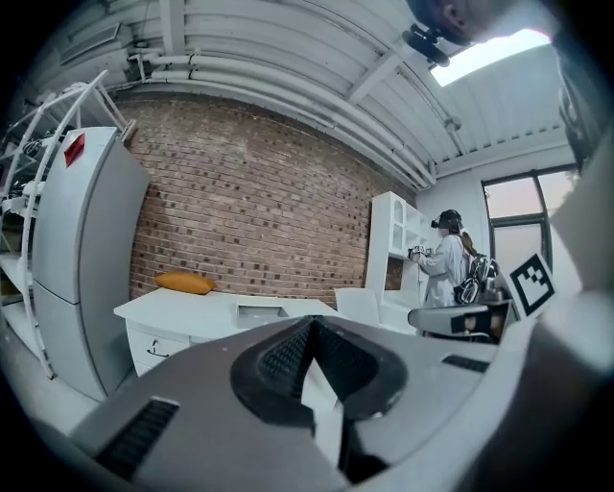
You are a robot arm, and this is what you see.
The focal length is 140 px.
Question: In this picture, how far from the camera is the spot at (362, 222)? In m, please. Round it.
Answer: Looks like 1.62 m.

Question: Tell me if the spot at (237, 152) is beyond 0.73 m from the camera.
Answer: Yes

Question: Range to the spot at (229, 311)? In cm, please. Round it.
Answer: The camera is 69 cm from the spot at (229, 311).

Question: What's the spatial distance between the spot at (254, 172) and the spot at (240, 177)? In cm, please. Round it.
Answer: I get 13 cm.

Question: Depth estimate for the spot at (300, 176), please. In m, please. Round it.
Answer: I'd estimate 1.31 m.

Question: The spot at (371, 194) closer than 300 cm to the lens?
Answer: Yes

